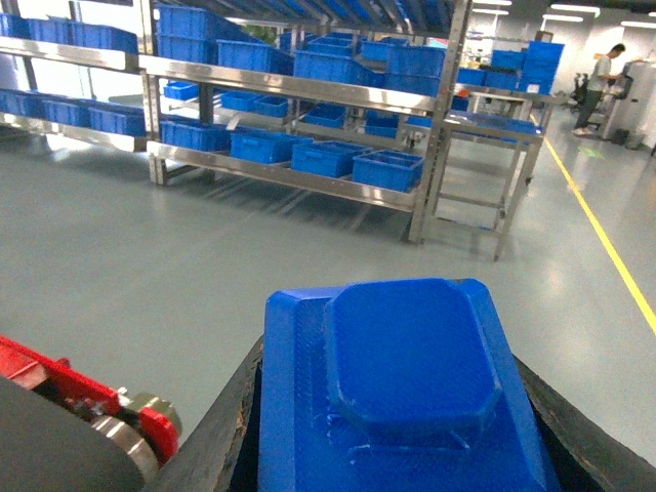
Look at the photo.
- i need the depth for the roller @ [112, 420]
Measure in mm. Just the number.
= 391
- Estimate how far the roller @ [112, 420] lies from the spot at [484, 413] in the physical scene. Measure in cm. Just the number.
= 42.5
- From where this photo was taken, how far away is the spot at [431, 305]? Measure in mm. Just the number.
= 72
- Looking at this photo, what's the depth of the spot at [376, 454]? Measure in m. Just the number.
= 0.064
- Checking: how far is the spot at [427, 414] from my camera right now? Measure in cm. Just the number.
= 6.1
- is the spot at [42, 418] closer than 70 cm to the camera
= Yes.
